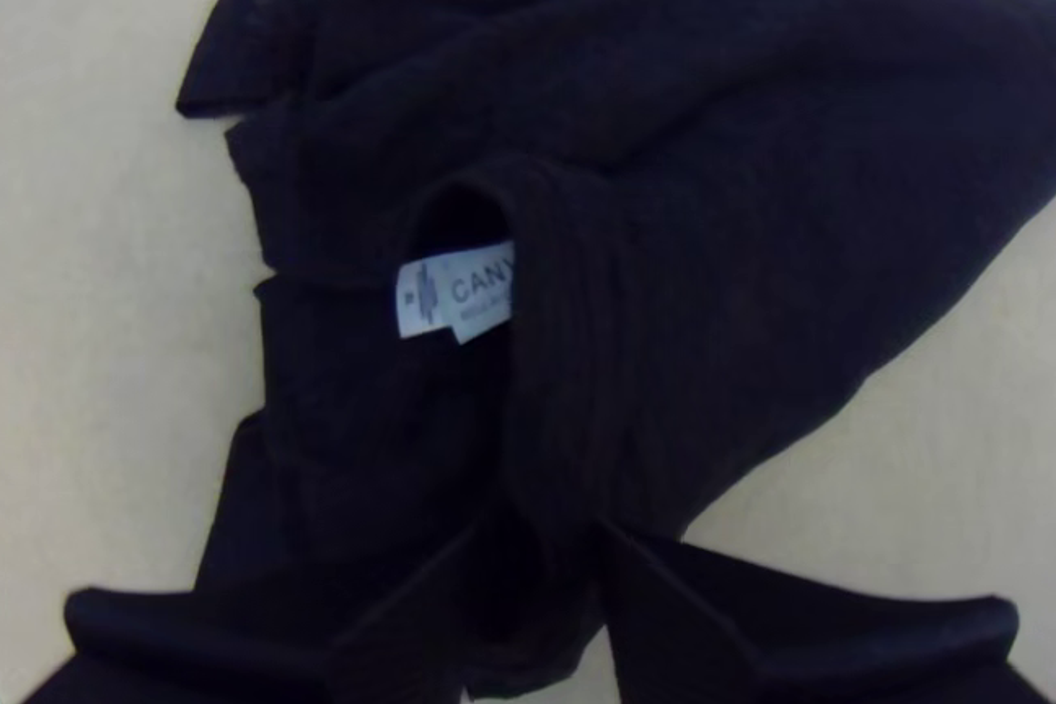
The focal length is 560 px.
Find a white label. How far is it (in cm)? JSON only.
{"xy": [457, 284], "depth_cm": 12.3}
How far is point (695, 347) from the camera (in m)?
0.128
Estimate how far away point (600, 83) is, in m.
0.133
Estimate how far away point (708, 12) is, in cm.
13.9
